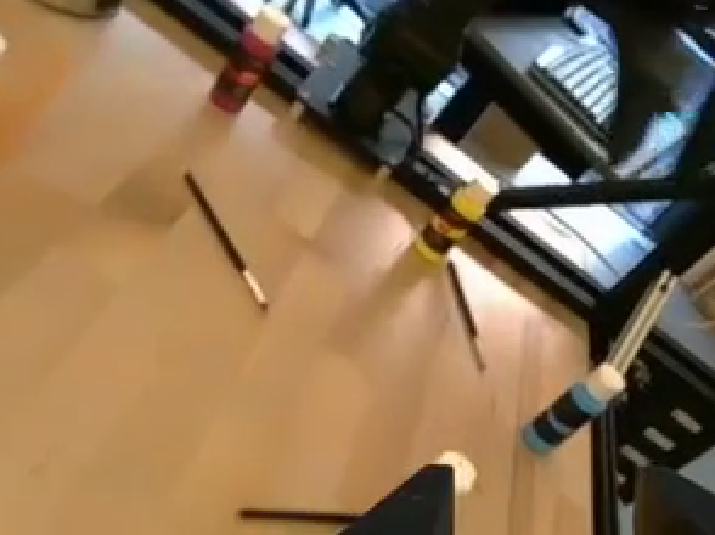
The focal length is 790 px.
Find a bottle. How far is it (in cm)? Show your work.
Location: (249, 64)
Edge pixels: (223, 107), (279, 10)
Apparent span = sqrt((279 - 223)**2 + (107 - 10)**2) = 112 px
Actual span ~ 10.1 cm
Depth = focal length * actual span / apparent span = 790 * 10.1 / 112 = 71.2 cm
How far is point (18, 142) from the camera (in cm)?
53.7
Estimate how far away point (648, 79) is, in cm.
40.5
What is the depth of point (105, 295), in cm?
50.5
